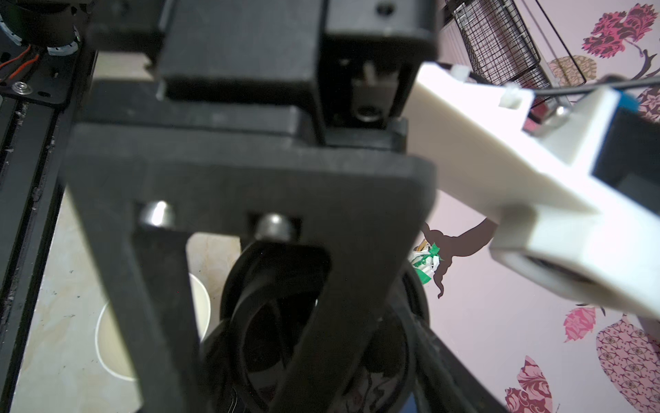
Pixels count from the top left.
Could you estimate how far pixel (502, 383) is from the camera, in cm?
53.3 centimetres
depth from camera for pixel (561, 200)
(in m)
0.063 metres
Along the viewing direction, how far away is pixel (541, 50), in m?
0.510 metres
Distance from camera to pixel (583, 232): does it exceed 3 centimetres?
Yes
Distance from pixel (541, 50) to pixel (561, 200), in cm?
68.6 centimetres
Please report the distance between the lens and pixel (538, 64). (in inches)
19.3 inches
